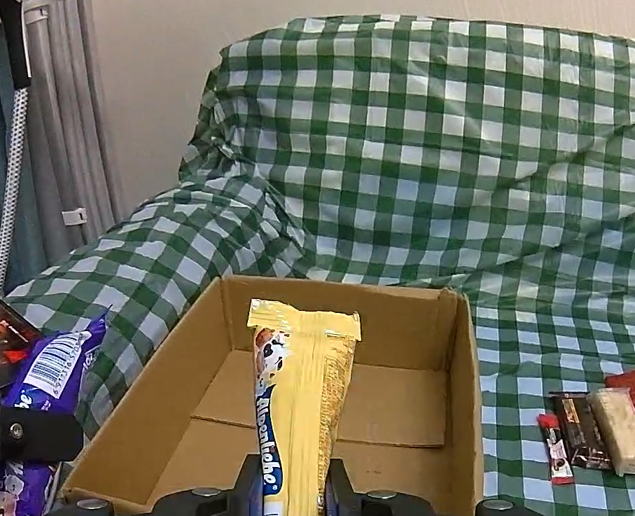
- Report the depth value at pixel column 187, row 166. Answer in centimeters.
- 99.3 cm
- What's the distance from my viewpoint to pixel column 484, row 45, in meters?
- 0.754 m
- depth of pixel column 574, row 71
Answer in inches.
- 28.3 in
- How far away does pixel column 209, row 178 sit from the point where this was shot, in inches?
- 32.8 in
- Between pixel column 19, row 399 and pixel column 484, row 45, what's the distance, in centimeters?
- 79.8 cm
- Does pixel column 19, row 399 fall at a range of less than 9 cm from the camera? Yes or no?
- No
